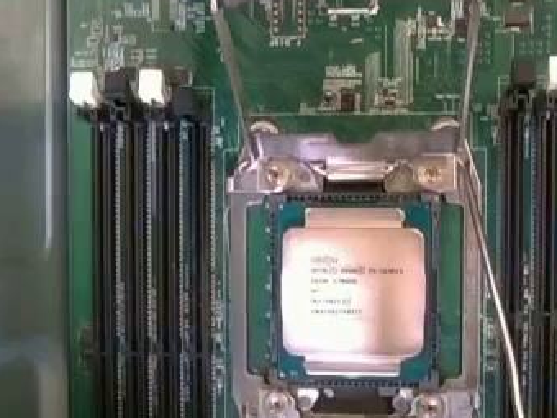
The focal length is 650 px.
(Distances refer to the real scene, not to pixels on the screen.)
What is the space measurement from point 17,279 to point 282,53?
102 mm

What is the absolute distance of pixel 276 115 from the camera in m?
0.201

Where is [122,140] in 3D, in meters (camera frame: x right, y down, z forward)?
(-0.047, -0.021, 0.202)

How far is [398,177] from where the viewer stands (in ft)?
0.620

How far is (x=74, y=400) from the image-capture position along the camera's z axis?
20.8cm

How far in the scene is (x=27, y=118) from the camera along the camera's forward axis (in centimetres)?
19.4

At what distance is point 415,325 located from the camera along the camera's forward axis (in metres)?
0.186

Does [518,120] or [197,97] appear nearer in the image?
[518,120]

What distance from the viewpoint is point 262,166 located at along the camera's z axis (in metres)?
0.195

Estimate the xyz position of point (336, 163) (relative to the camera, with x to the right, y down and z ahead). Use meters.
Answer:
(0.018, -0.013, 0.192)

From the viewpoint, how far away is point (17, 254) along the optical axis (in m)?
0.187

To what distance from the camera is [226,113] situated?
0.669 feet

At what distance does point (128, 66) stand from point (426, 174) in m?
0.099

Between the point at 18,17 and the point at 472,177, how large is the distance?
0.138 meters

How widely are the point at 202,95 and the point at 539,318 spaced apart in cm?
12.3

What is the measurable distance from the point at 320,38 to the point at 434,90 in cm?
3.8

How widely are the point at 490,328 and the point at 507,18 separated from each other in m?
0.092

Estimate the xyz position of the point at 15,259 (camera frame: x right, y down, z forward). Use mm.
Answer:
(-73, 14, 186)

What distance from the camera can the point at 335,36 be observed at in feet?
0.654
